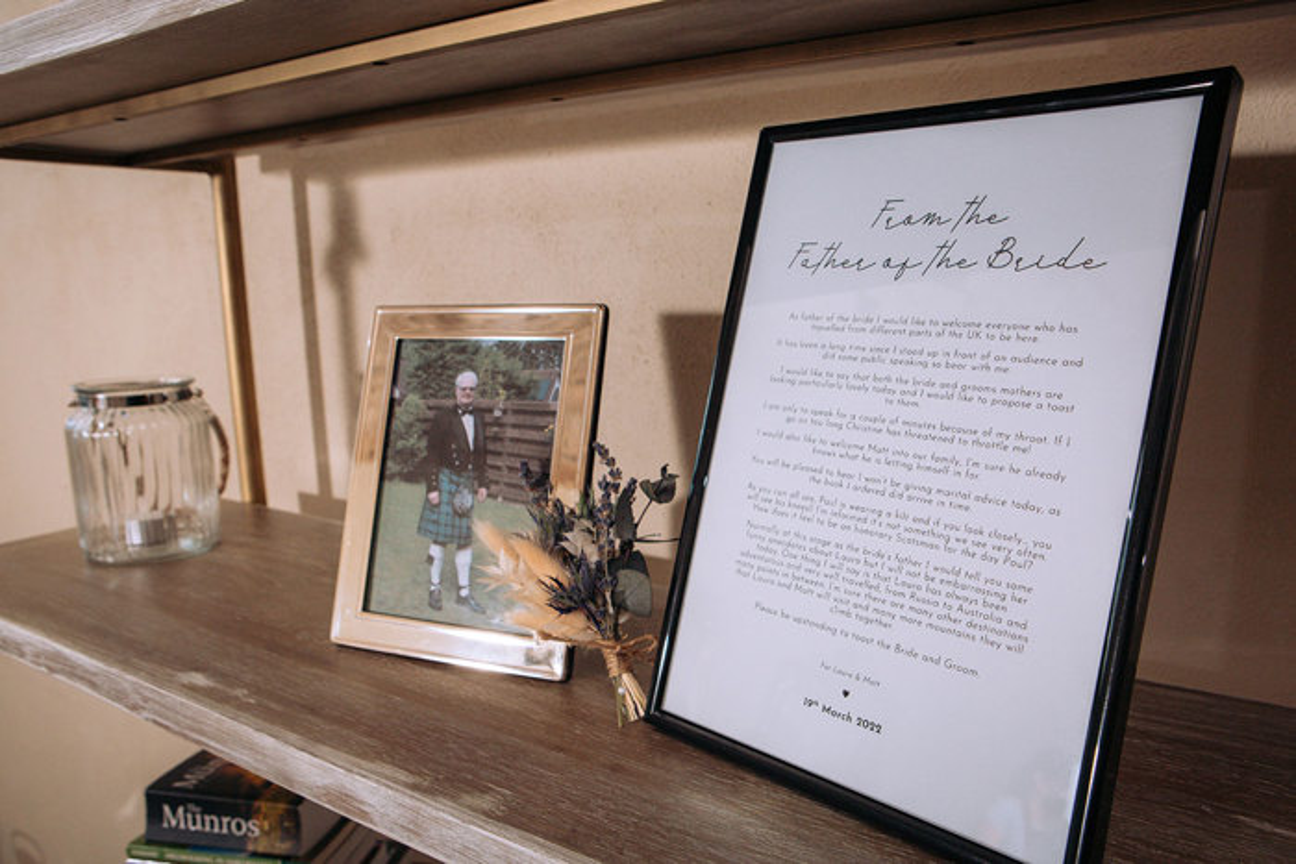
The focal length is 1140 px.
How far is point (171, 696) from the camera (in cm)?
67.3
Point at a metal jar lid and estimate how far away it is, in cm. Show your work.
Pixel: (134, 393)
Edge pixels: (76, 396), (200, 391)
Span in the image = √((200 − 76)² + (396 − 391)²) = 124 px
True span ≈ 9.8 cm
Distance = focal length × true span / span in the image = 1140 × 9.8 / 124 = 90.1 cm
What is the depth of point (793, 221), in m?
0.611
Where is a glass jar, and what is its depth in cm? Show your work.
Pixel: (145, 469)
Edge pixels: (134, 382), (156, 559)
Span in the image = √((156 − 134)² + (559 − 382)²) = 178 px
True span ≈ 14.3 cm
Distance = focal length × true span / span in the image = 1140 × 14.3 / 178 = 91.6 cm
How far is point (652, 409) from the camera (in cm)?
83.5
